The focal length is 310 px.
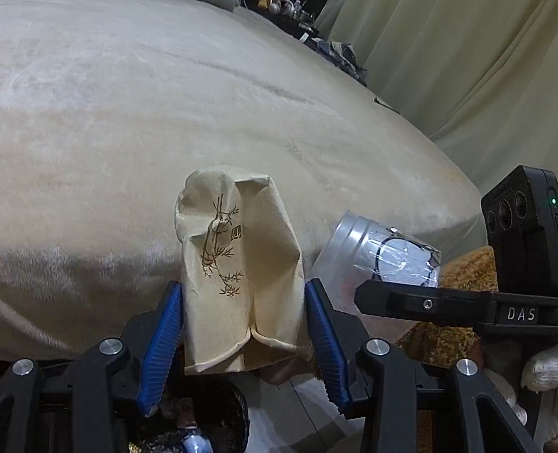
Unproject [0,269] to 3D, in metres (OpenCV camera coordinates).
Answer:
(-0.160, 0.028, 0.125)

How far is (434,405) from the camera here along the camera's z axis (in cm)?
6.8

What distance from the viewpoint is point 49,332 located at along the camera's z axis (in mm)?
170

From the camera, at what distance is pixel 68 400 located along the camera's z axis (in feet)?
0.19

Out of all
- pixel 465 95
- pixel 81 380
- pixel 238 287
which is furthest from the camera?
pixel 465 95

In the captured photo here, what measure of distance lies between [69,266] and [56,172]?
6.9 cm

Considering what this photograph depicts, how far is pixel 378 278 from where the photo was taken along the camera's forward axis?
0.17m

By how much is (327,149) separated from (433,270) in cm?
29.1

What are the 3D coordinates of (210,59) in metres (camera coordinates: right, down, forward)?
(-0.108, -0.278, 0.455)

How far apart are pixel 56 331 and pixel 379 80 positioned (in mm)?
1987

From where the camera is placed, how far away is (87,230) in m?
0.17

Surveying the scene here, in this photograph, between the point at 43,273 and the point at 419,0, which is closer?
the point at 43,273

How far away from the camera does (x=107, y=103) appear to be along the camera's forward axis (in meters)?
0.25

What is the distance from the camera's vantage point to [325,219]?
0.33 metres

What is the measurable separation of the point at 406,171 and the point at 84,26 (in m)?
0.63

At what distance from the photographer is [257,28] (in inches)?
41.85

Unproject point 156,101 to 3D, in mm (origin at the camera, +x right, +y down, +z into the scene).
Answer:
(-130, -135, 296)

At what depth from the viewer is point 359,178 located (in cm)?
42.9

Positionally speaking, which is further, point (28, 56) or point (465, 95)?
point (465, 95)

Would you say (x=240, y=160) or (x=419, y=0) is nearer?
(x=240, y=160)

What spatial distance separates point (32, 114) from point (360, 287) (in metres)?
0.28

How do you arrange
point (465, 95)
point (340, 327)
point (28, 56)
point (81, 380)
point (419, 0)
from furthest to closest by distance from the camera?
1. point (419, 0)
2. point (465, 95)
3. point (28, 56)
4. point (340, 327)
5. point (81, 380)

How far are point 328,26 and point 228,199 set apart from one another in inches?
94.34
